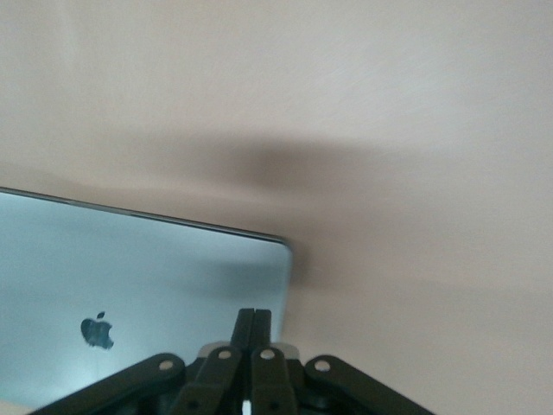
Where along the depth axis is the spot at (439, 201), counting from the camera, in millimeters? 232 millimeters.
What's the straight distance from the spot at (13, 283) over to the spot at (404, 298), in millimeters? 323 millimeters.
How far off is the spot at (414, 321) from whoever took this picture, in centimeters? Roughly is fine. 25 centimeters.
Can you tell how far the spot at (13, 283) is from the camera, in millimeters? 282 millimeters.
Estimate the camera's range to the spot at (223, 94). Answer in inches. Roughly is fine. 9 inches.
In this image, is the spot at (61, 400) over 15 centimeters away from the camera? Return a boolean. False
